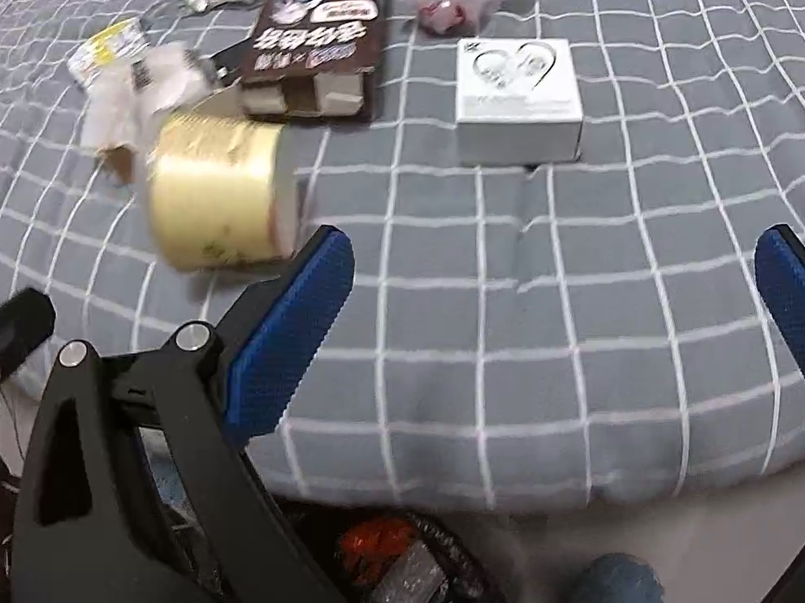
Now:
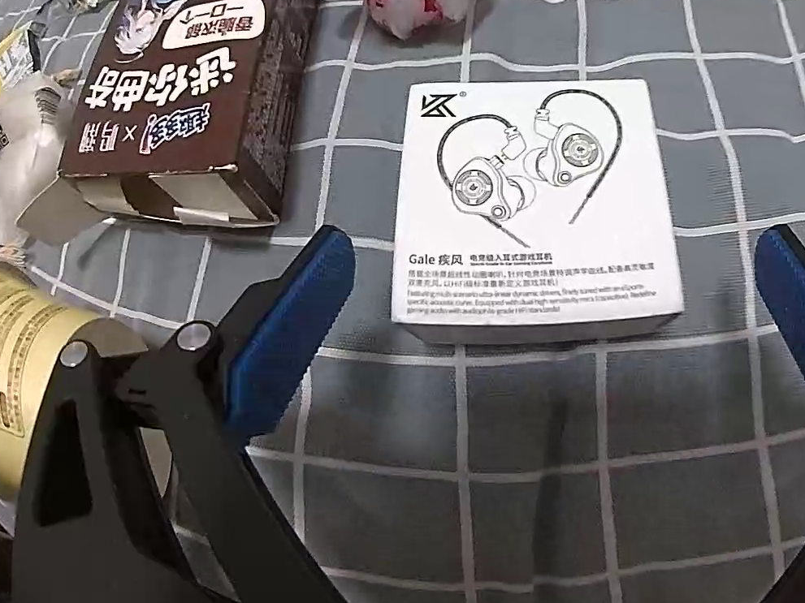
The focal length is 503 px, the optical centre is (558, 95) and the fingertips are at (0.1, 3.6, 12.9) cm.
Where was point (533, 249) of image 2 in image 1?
[517, 95]
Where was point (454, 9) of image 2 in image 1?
[474, 16]
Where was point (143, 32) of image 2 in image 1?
[295, 13]
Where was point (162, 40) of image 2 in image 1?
[311, 17]
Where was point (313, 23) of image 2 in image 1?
[385, 26]
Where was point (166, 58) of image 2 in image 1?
[316, 25]
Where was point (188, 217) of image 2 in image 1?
[332, 104]
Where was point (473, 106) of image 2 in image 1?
[489, 47]
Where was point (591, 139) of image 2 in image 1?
[542, 60]
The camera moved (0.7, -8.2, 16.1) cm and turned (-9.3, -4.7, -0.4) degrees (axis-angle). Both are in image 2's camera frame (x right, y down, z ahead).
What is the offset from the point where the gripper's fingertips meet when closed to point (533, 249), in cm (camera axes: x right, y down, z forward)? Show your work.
Match in image 1: (517, 95)
Lens distortion: small
With the camera's turn undone = (517, 95) rotated by (9.3, 4.7, 0.4) degrees = (558, 13)
Disparity in y = 13 - 249 = -236 px
Pixels from centre = 13 - 95 = -82 px
Depth = (focal length * move down - pixels from centre * move ahead) / disparity = (503 * (-8.2) - (-82) * 16.1) / (-236) = (-4124.6 - (-1320.2)) / (-236) = -2804.4 / (-236) = 11.9 cm
Right of the camera ≈ -0.6 cm
Down from the camera ≈ 3.8 cm
From the fingertips = (right, down, depth) - fingertips = (-0.6, 3.8, 11.9) - (0.1, 3.6, 12.9) = (-0.7, 0.2, -1.0) cm
Between the fingers? yes
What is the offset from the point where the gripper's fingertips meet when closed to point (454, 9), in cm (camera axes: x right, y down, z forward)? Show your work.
Match in image 1: (474, 16)
Lens distortion: small
With the camera's turn undone = (474, 16) rotated by (9.3, 4.7, 0.4) degrees = (514, -70)
Disparity in y = -70 - 9 = -79 px
Pixels from centre = -70 - 95 = -165 px
Depth = (focal length * move down - pixels from centre * move ahead) / disparity = (503 * (-8.2) - (-165) * 16.1) / (-79) = (-4124.6 - (-2656.5)) / (-79) = -1468.1 / (-79) = 18.6 cm
Right of the camera ≈ -3.9 cm
Down from the camera ≈ -3.3 cm
From the fingertips = (right, down, depth) - fingertips = (-3.9, -3.3, 18.6) - (0.1, 3.6, 12.9) = (-4.0, -6.9, 5.7) cm
Between the fingers? no
